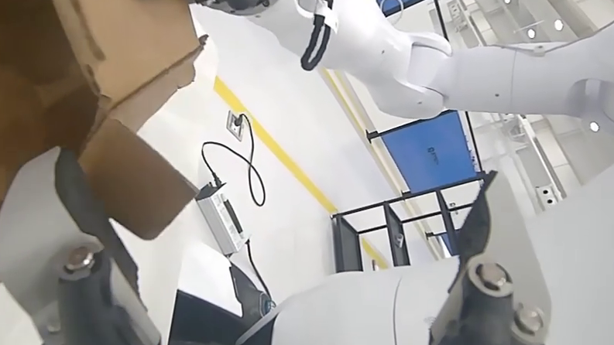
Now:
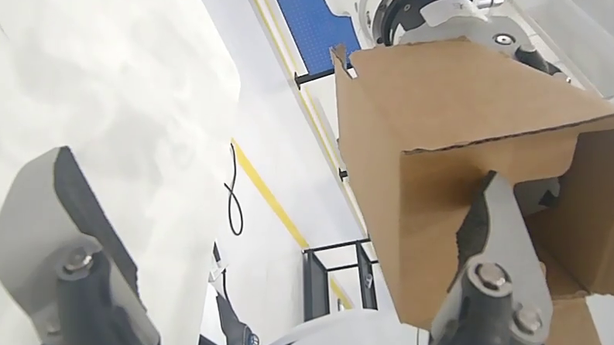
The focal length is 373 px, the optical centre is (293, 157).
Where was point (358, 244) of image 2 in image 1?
[387, 204]
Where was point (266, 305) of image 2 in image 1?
[296, 271]
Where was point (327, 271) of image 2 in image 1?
[359, 234]
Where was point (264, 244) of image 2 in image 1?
[290, 213]
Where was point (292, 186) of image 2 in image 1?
[316, 152]
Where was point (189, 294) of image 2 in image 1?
[158, 270]
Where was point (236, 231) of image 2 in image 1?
[259, 202]
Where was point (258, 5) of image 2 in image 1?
out of view
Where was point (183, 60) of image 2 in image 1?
hidden
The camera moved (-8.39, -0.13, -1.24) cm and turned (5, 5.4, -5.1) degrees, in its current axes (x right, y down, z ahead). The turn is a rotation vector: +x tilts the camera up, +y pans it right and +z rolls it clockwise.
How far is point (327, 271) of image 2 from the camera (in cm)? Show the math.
Match in image 1: (359, 234)
Lens distortion: small
Corrected for the turn = (359, 234) rotated by (-5, -5.4, 5.1) degrees = (316, 272)
Disparity in x = 316 - 327 = -11 px
Pixels from centre = 316 - 293 = 23 px
Depth = (focal length · move right - pixels from centre · move ahead) / disparity = (373 · (-8.39) - 23 · (-1.24)) / (-11) = (-3129.47 - (-28.52)) / (-11) = -3100.95 / (-11) = 281.9 cm
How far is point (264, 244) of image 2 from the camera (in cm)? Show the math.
Match in image 1: (290, 213)
Lens distortion: small
Corrected for the turn = (290, 213) rotated by (-5, -5.4, 5.1) degrees = (248, 245)
Disparity in x = 248 - 264 = -16 px
Pixels from centre = 248 - 293 = -45 px
Depth = (focal length · move right - pixels from centre · move ahead) / disparity = (373 · (-8.39) - (-45) · (-1.24)) / (-16) = (-3129.47 - 55.8) / (-16) = -3185.27 / (-16) = 199.1 cm
